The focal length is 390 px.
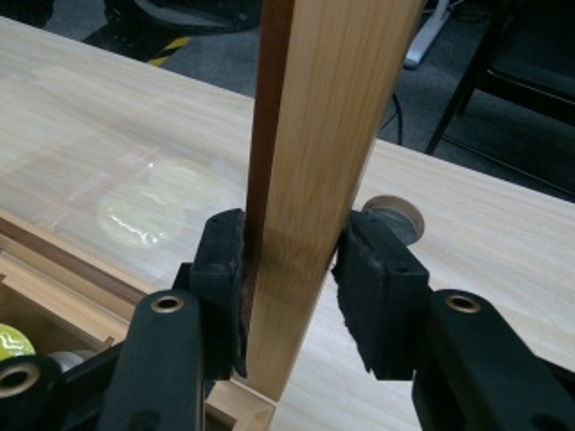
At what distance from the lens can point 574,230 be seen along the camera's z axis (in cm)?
32.5

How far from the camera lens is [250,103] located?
39.0cm

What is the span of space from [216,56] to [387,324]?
1573mm

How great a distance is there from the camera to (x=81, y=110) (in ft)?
1.205

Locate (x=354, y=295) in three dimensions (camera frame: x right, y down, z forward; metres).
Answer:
(0.014, 0.017, 0.085)

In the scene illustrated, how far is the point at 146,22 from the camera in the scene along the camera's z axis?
1.535 meters

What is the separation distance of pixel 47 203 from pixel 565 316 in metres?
0.392

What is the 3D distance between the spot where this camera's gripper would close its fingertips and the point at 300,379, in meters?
0.159

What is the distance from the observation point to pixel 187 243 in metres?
0.290

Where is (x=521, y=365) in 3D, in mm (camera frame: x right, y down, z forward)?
(32, 21, 56)

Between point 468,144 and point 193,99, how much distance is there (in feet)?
3.722

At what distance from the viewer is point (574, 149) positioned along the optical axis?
1320mm

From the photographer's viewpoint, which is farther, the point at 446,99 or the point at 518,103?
the point at 446,99

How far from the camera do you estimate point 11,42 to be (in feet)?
1.400

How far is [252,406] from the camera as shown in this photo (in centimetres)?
16.2

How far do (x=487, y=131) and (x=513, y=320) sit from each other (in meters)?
1.229

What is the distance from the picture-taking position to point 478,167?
1.235 m

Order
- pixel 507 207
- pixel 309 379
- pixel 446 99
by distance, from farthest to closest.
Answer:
pixel 446 99 → pixel 507 207 → pixel 309 379

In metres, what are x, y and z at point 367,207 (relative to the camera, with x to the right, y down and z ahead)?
(0.064, -0.007, 0.325)

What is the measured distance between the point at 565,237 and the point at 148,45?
4.999 feet

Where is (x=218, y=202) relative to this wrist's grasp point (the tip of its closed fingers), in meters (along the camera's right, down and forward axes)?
(-0.056, -0.017, 0.203)

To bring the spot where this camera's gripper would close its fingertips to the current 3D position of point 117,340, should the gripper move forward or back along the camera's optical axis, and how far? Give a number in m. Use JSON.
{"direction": "forward", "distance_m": 0.059}

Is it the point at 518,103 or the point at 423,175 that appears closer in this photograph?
the point at 423,175

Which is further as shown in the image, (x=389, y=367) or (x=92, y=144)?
(x=92, y=144)

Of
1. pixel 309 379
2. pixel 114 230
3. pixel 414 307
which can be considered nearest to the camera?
pixel 414 307

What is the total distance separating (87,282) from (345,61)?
171 millimetres

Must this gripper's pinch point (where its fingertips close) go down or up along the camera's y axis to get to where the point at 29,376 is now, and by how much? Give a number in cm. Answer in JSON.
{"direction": "down", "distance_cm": 1.8}
